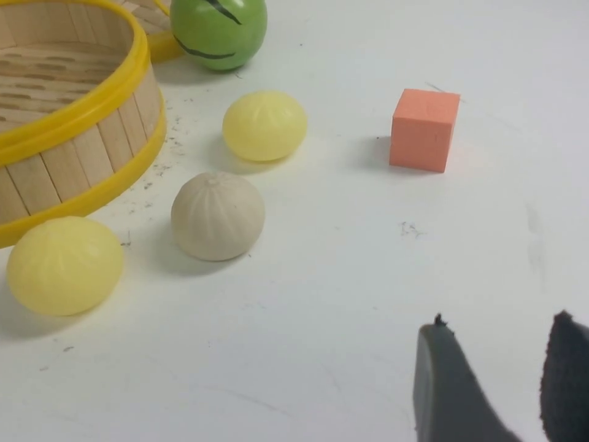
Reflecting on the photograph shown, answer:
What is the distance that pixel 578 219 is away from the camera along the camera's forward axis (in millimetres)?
313

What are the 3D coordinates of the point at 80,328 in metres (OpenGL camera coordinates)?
(-0.108, -0.054, -0.278)

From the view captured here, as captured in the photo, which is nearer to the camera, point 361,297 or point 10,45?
point 361,297

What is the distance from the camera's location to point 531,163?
350 mm

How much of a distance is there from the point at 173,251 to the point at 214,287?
38 mm

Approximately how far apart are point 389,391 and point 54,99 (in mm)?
303

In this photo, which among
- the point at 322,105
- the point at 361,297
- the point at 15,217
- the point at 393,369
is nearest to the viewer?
the point at 393,369

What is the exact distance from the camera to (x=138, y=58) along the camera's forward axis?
348 mm

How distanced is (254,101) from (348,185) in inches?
3.09

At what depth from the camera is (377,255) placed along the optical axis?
0.303 m

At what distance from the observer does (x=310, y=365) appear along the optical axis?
0.838 ft

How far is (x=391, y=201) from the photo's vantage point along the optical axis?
33.3 cm

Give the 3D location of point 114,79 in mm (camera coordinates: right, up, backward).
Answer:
(-106, 84, -328)

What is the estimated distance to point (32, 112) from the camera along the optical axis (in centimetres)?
38.1

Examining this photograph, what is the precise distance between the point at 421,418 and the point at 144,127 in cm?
31.0

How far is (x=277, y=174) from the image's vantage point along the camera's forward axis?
35.9 cm

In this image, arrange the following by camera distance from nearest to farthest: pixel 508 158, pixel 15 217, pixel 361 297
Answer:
1. pixel 361 297
2. pixel 15 217
3. pixel 508 158

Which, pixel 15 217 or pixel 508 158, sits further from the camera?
pixel 508 158

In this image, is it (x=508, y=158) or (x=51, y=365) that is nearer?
(x=51, y=365)

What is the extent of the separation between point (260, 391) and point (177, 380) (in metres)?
0.039

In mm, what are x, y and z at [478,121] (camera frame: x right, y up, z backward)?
(125, 67, -385)

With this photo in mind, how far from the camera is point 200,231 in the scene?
0.287 metres

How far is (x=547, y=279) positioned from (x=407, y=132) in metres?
0.114
